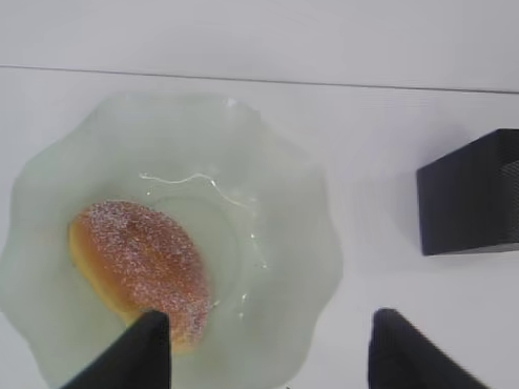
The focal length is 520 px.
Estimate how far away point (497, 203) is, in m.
0.315
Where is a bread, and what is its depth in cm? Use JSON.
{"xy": [140, 265], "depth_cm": 31.3}
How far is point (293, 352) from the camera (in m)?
0.342
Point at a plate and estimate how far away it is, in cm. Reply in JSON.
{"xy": [282, 186], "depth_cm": 37.1}
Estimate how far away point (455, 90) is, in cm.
44.3
